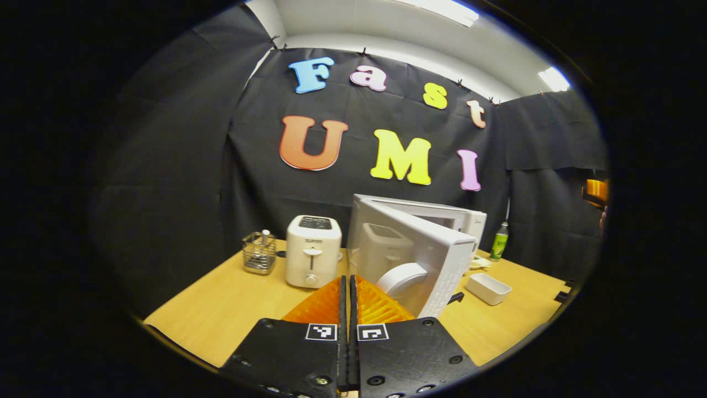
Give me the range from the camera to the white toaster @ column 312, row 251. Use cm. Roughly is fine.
34 centimetres.

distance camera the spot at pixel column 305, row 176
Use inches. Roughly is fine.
29 inches.

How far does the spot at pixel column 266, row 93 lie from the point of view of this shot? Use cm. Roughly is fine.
65 centimetres.

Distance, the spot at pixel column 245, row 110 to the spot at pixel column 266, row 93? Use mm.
146 millimetres.

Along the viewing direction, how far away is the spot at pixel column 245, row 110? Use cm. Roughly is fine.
63 centimetres.

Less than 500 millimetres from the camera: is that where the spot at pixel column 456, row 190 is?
No.

